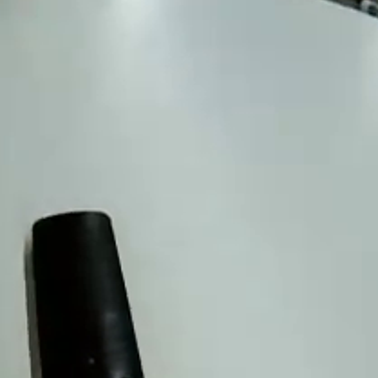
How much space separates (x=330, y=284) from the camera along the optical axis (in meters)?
0.19

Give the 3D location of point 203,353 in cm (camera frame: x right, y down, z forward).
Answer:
(0.8, 6.9, 15.3)

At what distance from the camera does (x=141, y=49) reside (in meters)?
0.35

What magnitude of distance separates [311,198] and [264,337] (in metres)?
0.11

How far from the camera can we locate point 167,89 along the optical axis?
0.30m

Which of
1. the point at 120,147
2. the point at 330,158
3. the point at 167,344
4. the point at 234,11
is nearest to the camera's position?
the point at 167,344

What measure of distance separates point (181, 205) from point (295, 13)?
1.708 ft

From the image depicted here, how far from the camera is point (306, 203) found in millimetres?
235

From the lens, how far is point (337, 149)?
292 mm

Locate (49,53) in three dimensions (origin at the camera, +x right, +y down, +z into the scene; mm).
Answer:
(-119, -131, 323)

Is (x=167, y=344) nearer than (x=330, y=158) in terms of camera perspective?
Yes

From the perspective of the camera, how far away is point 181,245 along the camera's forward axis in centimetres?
19.2

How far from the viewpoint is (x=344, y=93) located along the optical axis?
0.38m

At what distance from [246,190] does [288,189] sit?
31 mm

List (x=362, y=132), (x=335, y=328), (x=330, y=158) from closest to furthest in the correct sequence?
1. (x=335, y=328)
2. (x=330, y=158)
3. (x=362, y=132)

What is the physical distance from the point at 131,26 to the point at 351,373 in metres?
0.38

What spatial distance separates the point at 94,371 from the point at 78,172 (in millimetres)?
128

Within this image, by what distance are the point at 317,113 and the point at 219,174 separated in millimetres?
145

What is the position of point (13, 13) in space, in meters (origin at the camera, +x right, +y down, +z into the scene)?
(-0.196, -0.229, 0.402)

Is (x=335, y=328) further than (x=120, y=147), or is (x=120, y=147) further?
(x=120, y=147)

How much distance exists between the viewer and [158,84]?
304 mm

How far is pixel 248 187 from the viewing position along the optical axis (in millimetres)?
233

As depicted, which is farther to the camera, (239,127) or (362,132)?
(362,132)
